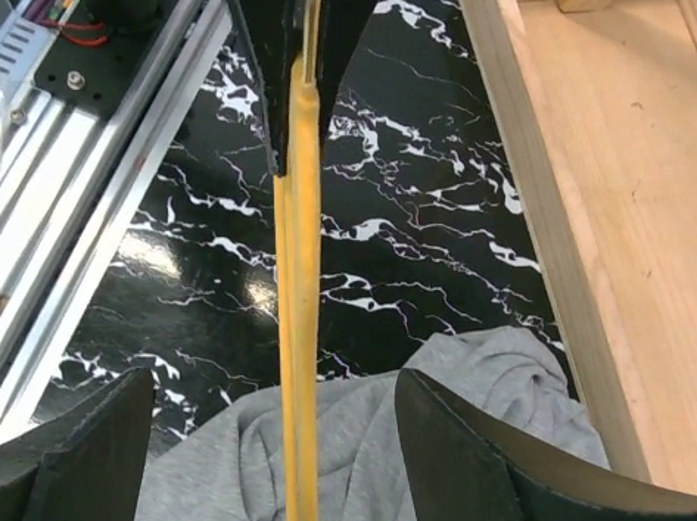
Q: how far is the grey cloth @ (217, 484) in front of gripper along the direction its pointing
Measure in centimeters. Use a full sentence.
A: Measured along the approach axis, the fingertips are short of the grey cloth by 7.8 cm.
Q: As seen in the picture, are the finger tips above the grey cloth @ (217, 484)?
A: Yes.
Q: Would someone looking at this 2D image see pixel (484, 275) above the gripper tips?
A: Yes.
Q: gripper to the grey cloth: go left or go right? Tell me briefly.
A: The grey cloth is positioned to the gripper's left.
